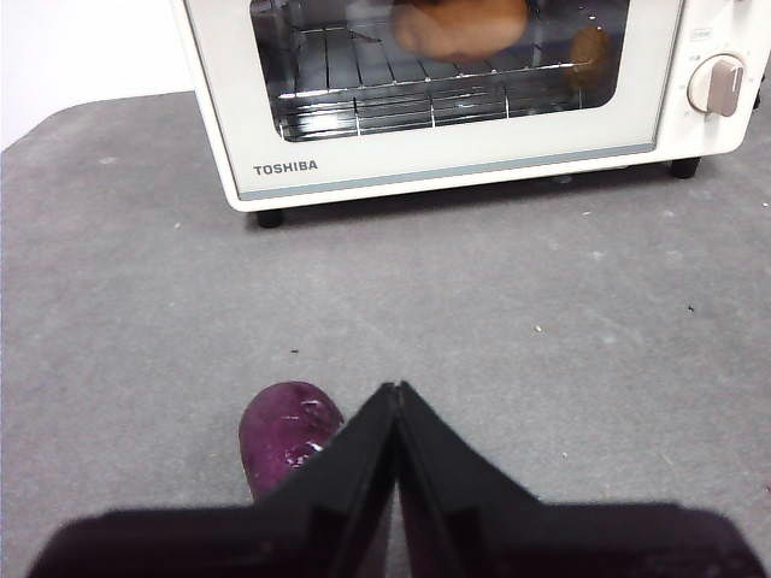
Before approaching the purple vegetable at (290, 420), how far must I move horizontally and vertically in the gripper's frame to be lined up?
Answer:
41 millimetres to the left; 50 millimetres down
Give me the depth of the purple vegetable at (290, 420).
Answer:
Approx. 210 millimetres
